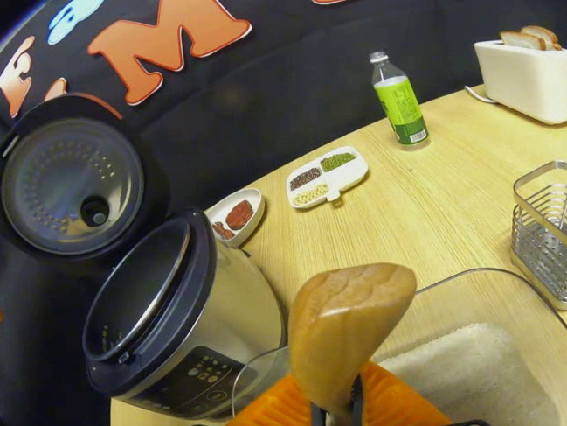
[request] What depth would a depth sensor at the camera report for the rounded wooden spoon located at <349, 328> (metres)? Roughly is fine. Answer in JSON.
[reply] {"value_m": 0.07}
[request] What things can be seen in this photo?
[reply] In view are an open cooker, a wooden utensil, a bowl of red food, a divided dish of beans or grains, a bottle with a green label, a white toaster with bread, a metal wire basket and a pale cloth.
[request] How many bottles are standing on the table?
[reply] There is one bottle on the table.
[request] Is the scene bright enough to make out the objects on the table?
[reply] Yes, the table is well lit and the objects on it are easy to make out.
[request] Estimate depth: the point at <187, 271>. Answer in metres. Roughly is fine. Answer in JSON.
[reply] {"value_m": 0.20}
